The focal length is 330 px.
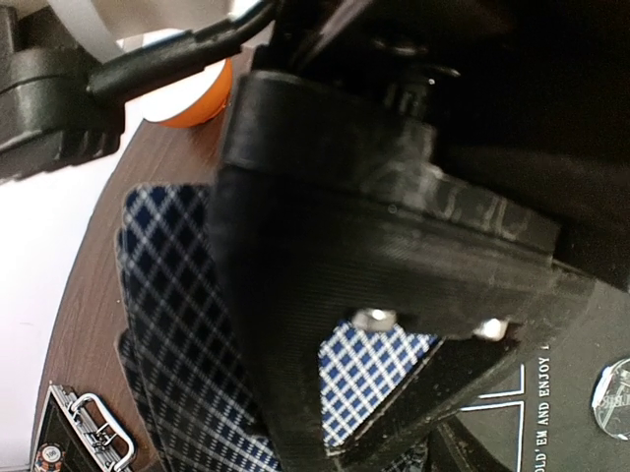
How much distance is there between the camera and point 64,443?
0.276m

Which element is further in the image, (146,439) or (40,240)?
(40,240)

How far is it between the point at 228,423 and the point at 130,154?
0.430 metres

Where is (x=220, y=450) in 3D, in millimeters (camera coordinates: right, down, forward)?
(-24, 48, 64)

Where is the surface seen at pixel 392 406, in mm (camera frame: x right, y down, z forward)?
(15, 35, 66)

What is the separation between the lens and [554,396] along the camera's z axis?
0.175m

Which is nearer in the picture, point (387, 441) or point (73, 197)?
point (387, 441)

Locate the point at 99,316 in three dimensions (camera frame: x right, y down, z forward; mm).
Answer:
(-265, 83, 323)

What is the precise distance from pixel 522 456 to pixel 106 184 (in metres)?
0.539

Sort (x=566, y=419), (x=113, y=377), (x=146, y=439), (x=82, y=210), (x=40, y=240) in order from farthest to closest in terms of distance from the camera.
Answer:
1. (x=82, y=210)
2. (x=40, y=240)
3. (x=113, y=377)
4. (x=146, y=439)
5. (x=566, y=419)

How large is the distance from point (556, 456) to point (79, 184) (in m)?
0.575

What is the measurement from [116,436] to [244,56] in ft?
1.546

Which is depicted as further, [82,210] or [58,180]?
[82,210]

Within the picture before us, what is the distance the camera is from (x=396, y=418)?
0.064 meters

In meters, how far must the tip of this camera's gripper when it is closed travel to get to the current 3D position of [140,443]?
0.297

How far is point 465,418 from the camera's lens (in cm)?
19.2

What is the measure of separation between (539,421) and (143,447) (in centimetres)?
35.6

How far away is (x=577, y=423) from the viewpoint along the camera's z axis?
0.163 m

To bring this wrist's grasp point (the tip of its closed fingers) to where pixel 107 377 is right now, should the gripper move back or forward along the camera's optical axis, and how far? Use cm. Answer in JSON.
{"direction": "forward", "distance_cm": 20.4}

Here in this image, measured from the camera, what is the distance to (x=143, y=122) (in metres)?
0.394

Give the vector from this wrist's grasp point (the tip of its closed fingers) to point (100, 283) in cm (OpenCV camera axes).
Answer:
(-27.1, -0.7, 24.3)

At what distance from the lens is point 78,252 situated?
370mm

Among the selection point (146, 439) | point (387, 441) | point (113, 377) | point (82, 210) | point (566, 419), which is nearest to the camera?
point (387, 441)

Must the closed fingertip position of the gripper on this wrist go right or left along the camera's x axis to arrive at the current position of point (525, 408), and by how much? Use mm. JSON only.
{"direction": "right", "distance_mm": 137}

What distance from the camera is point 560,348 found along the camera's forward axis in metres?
0.183

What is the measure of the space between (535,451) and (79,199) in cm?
55.4

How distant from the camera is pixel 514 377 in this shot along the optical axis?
0.621 ft
